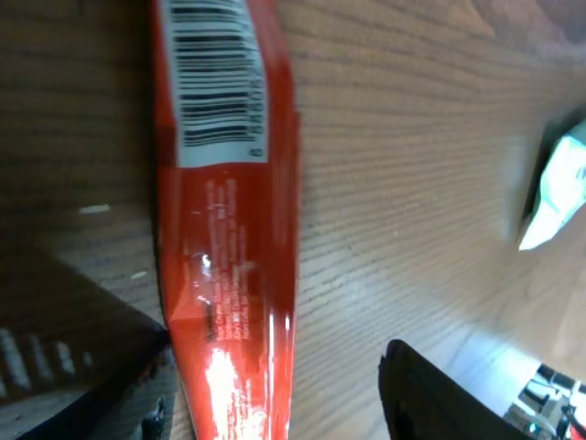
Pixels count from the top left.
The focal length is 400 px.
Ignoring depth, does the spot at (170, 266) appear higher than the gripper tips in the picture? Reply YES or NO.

YES

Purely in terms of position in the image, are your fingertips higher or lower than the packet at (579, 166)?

lower

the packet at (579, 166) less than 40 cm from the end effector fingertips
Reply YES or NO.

YES

